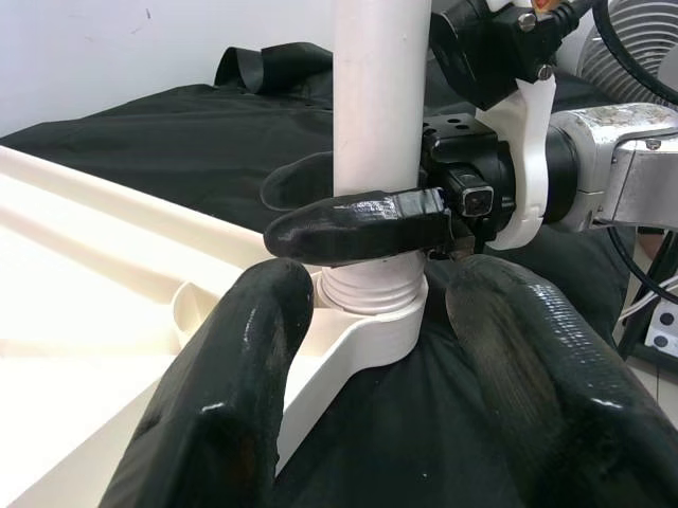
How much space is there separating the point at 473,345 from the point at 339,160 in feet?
0.355

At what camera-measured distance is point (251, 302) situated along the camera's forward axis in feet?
0.243

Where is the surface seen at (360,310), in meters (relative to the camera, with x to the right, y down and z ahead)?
(0.010, 0.027, 0.202)

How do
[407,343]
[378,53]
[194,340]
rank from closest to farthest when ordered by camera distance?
[194,340] < [378,53] < [407,343]

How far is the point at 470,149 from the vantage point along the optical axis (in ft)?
0.565

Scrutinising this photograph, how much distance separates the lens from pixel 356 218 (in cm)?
15.2

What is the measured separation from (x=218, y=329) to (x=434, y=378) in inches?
7.11

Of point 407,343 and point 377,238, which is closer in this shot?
point 377,238

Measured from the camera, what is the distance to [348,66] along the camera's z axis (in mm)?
159

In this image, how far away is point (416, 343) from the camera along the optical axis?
24.3cm

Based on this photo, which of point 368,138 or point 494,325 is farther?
point 368,138

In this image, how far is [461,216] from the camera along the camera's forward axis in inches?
6.69

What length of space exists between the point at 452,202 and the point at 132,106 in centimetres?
52.5

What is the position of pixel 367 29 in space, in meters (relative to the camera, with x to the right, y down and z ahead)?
(0.010, -0.079, 0.152)

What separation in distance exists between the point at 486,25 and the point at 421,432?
17.2 cm

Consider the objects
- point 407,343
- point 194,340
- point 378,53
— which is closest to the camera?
point 194,340

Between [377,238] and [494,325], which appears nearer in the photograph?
[494,325]

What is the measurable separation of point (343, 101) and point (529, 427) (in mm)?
134

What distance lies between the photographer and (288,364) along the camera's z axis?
82 millimetres

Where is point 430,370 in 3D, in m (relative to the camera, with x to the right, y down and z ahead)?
(0.048, 0.063, 0.228)

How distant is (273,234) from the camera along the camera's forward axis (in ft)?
0.517

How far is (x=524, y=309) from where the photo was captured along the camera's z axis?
0.070 meters

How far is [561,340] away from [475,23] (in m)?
0.127
